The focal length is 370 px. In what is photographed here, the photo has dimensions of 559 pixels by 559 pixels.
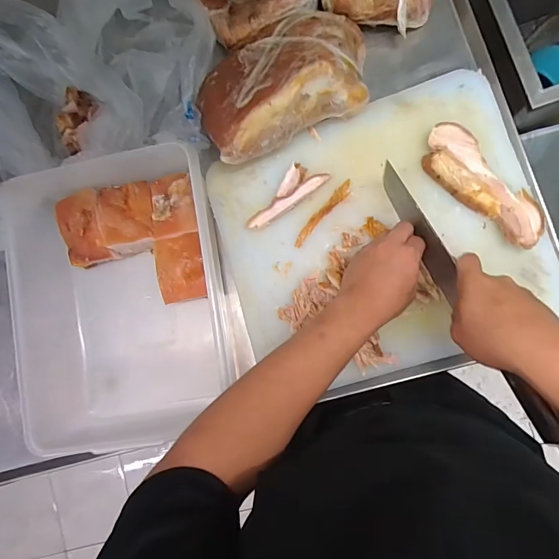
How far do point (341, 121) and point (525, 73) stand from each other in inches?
15.24

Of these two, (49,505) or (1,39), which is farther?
(49,505)

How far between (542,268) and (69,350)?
0.63 meters

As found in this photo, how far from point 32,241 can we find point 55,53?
0.891ft

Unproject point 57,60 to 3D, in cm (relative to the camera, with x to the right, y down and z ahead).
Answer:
(-31.9, -31.5, 53.5)

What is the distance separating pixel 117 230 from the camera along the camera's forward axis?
0.51m

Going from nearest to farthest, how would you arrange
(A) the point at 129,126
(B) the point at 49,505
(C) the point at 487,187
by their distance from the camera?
(C) the point at 487,187 → (A) the point at 129,126 → (B) the point at 49,505

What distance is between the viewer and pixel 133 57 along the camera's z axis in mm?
534

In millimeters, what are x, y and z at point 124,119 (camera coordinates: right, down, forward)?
(-210, -216, 503)

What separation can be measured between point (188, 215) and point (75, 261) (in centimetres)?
18.3

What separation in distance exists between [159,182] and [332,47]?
0.907 ft

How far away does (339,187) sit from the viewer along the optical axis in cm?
49.8

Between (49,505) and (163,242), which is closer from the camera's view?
(163,242)

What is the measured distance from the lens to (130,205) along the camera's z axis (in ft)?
1.70

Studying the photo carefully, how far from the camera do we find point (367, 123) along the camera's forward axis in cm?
48.9

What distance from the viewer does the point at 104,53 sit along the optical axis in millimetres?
554

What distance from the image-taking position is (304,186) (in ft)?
1.61

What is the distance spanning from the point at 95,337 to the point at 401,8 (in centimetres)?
61.6

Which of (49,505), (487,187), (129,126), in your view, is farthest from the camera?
(49,505)

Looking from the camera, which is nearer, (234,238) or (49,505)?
(234,238)

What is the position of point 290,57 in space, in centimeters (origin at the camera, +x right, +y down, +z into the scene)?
(1.2, -26.3, 44.1)

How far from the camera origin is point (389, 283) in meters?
0.39

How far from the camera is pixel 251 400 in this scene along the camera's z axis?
32.6 centimetres
